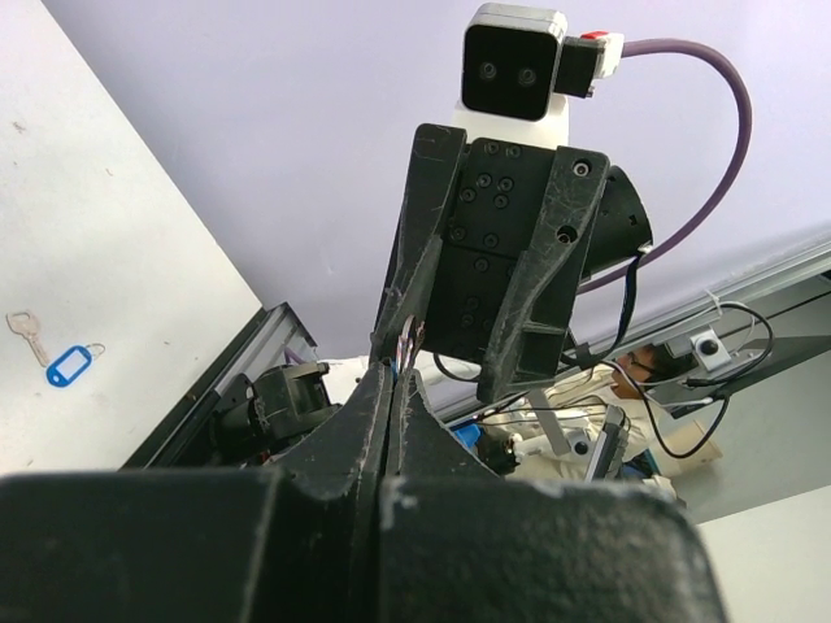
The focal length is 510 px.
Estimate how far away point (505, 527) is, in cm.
3.1
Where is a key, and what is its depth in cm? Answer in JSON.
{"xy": [24, 323], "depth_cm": 43.0}
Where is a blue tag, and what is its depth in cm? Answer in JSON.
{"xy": [75, 360], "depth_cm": 45.8}
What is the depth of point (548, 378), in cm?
21.3
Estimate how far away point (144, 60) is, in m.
0.697
